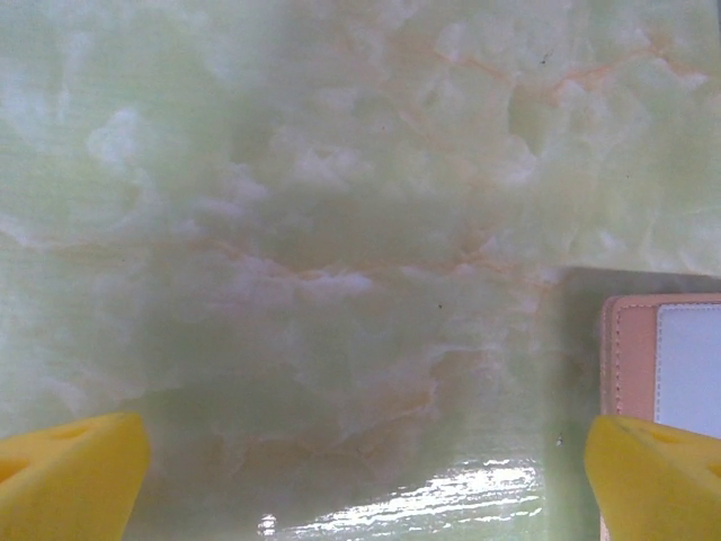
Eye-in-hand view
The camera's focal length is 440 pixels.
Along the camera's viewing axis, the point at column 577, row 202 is 5.2 inches out.
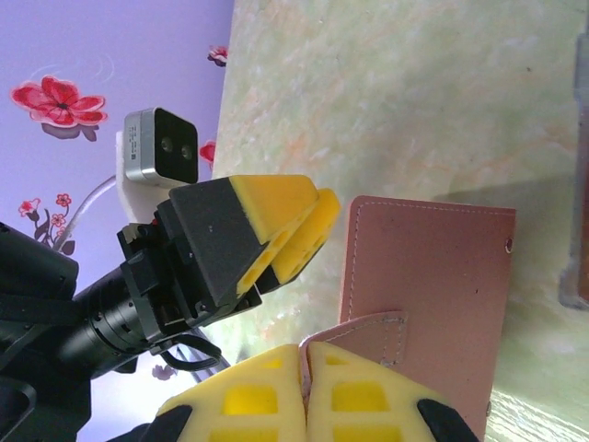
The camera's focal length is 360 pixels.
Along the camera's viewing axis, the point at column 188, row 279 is 7.0 inches out.
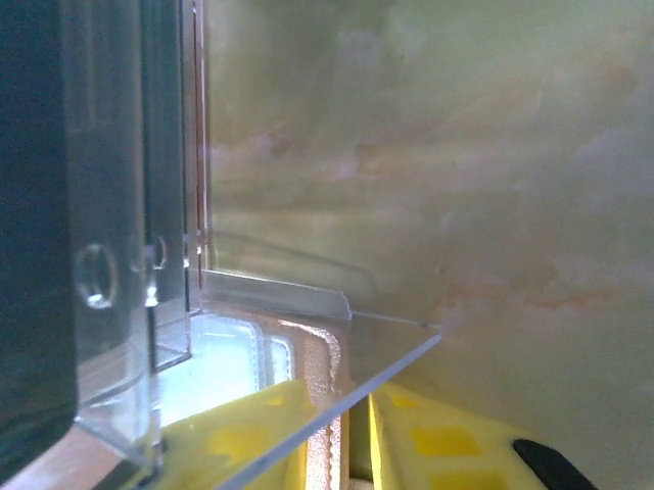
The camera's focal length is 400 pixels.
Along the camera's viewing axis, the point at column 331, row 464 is 4.1 inches out.
